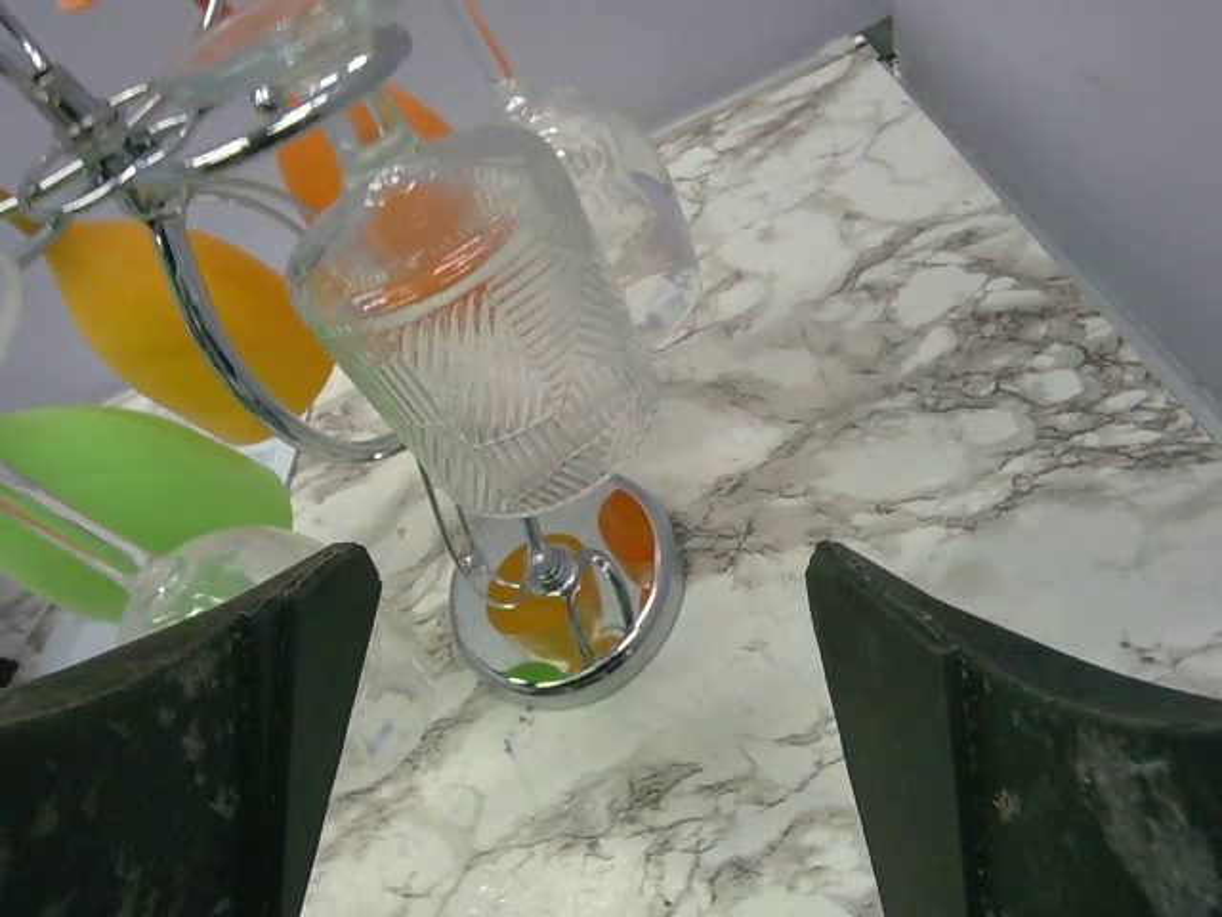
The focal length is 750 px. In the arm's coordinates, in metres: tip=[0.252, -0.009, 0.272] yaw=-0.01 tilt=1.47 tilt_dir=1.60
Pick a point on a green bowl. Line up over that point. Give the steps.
Green bowl: at (163, 486)
Spot straight below the gripper: (801, 797)
Error right in the image: about -0.179 m
Error up in the image: about 0.075 m
Image right, in the arm's axes = (cos(yaw), sin(yaw)) = (cos(-0.01), sin(-0.01)) = (1.000, -0.010)
Image up, in the arm's axes = (-sin(yaw), cos(yaw)) = (0.010, 1.000)
Move = error right * image right + error up * image up = -0.179 * (1.000, -0.010) + 0.075 * (0.010, 1.000) = (-0.178, 0.077) m
New position = tip + move = (0.252, -0.009) + (-0.178, 0.077) = (0.074, 0.068) m
Distance to move = sqrt((-0.178)^2 + 0.077^2) = 0.194 m
Lined up before moving (within 0.02 m)? 0.194 >= 0.02, so no
